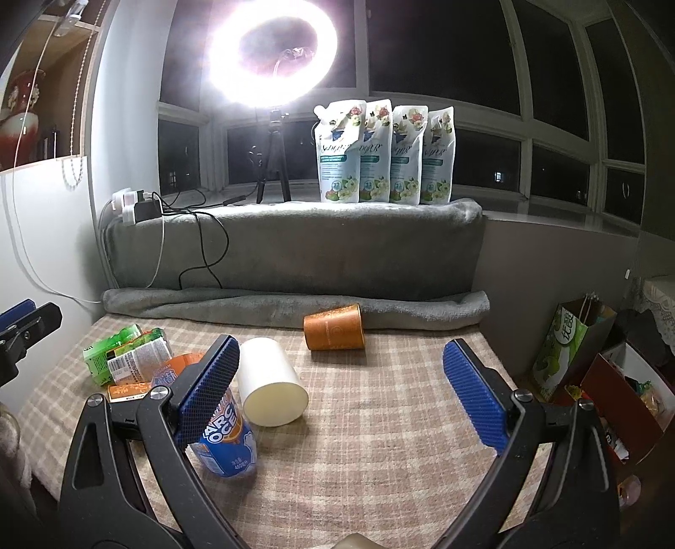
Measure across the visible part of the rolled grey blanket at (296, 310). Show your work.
Actual size ~ 6.0 cm
Edge pixels: (296, 294), (296, 329)
Size in pixels = 329 - 294 = 35 px
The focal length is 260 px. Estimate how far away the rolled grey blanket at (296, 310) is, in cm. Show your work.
Distance = focal length * actual size / size in pixels = 260 * 6.0 / 35 = 44.6 cm
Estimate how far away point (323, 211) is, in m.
0.420
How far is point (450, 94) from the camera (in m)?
0.958
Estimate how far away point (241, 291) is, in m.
0.460
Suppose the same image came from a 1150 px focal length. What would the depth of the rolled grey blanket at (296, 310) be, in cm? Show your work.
Distance = focal length * actual size / size in pixels = 1150 * 6.0 / 35 = 197.1 cm
